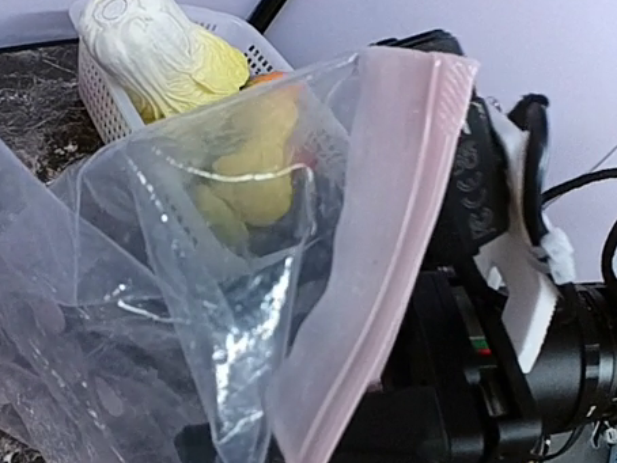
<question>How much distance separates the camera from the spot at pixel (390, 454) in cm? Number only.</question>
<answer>10.1</answer>
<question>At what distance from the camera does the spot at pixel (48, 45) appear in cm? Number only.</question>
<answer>48.4</answer>
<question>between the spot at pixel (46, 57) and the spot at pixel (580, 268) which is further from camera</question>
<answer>spot at pixel (580, 268)</answer>
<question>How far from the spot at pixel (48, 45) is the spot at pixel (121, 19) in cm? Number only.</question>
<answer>29.2</answer>
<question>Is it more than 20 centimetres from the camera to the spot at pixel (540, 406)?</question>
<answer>No</answer>
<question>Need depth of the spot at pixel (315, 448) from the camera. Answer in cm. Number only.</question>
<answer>8.1</answer>
